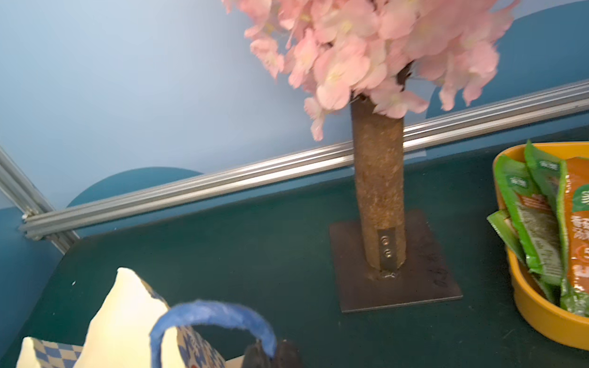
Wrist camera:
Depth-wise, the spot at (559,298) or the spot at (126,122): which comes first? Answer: the spot at (559,298)
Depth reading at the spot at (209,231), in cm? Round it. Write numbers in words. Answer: sixty centimetres
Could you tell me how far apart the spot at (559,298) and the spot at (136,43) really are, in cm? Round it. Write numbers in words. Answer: sixty centimetres
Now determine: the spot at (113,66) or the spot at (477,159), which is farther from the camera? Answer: the spot at (477,159)
